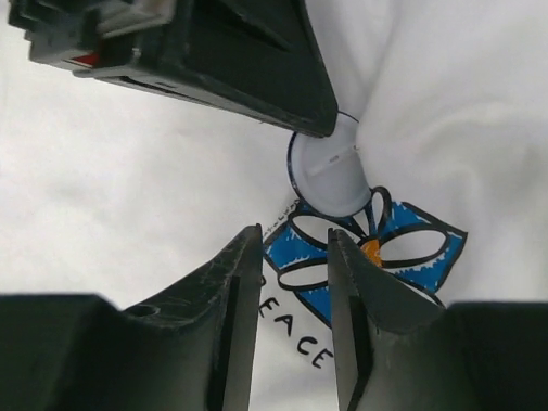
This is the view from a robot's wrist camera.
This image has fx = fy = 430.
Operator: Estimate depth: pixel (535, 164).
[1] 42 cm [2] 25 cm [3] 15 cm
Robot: [3]
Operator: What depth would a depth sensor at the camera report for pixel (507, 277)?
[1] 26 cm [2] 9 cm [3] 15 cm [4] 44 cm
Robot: [3]
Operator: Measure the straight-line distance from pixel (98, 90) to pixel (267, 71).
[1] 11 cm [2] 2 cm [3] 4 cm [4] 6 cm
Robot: [1]
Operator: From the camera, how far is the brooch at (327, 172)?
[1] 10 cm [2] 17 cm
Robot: [2]
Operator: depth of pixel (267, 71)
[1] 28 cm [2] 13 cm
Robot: [2]
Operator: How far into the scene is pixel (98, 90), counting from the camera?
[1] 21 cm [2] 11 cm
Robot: [1]
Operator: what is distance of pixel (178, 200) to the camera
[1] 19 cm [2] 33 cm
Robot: [1]
